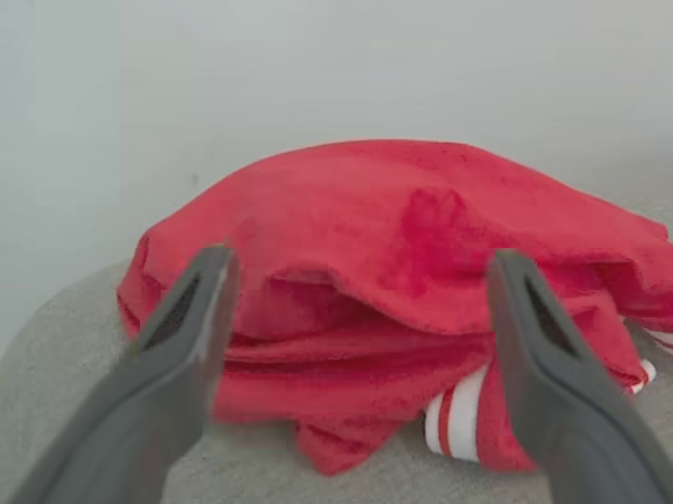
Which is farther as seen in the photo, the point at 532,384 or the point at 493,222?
the point at 493,222

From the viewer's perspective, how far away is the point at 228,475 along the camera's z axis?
8.78 inches

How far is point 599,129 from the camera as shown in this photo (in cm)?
72.6

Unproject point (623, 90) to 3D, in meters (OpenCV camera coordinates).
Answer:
(0.328, -0.184, 0.708)

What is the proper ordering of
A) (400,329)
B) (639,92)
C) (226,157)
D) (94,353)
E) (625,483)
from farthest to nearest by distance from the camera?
(639,92), (226,157), (94,353), (400,329), (625,483)

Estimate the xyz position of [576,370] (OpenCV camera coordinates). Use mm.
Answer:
(31, 15, 82)

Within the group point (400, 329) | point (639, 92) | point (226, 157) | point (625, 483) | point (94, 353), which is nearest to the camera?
point (625, 483)

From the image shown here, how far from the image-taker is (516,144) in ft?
2.272

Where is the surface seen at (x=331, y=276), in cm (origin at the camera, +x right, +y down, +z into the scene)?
(-0.2, 0.7, 18.7)

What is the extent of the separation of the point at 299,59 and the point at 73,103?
18.7 cm

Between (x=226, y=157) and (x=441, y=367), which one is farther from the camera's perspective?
(x=226, y=157)

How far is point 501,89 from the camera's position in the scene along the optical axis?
2.122ft

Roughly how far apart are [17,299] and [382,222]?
1.603 feet

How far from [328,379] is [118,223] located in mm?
422

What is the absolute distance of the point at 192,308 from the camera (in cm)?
9.5

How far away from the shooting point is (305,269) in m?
0.190

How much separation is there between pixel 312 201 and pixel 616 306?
11.1 centimetres

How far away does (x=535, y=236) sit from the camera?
0.210 meters

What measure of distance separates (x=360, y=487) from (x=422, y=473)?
0.022 m

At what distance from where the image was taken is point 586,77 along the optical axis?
0.677m

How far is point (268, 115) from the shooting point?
0.574 m

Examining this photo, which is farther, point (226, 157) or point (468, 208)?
point (226, 157)

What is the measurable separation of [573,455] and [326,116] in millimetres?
545
